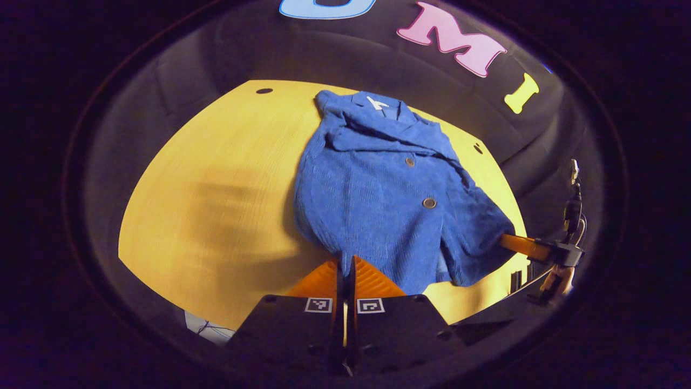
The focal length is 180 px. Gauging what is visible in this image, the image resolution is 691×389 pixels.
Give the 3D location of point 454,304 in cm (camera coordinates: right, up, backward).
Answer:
(17.3, -18.7, -18.0)

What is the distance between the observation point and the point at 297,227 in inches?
7.75

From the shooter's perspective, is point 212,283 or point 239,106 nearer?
point 212,283

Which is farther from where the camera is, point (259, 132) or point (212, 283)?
point (259, 132)

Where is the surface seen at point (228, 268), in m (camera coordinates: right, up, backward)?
(-0.141, -0.094, -0.158)

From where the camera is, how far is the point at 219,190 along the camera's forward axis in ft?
0.694

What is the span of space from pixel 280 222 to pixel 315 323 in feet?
0.553

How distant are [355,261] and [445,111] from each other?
697 millimetres

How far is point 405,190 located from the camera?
0.267 metres

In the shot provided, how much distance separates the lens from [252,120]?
31.3 cm

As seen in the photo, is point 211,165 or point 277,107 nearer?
point 211,165

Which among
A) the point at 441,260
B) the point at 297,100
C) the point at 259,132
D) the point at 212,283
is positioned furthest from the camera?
the point at 297,100

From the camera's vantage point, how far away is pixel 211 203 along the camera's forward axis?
19.8cm

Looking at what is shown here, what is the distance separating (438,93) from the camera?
44.5 cm

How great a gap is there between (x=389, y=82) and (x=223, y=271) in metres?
0.690

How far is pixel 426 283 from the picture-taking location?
180mm

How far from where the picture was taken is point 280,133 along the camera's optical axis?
300 millimetres

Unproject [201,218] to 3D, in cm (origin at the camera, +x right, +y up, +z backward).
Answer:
(-20.6, -3.1, -18.2)

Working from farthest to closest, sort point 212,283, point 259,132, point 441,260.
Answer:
point 259,132 > point 441,260 > point 212,283

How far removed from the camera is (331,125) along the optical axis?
1.041 ft

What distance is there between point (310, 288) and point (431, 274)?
0.579 ft

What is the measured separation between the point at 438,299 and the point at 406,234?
12.8cm

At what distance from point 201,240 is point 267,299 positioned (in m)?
0.180
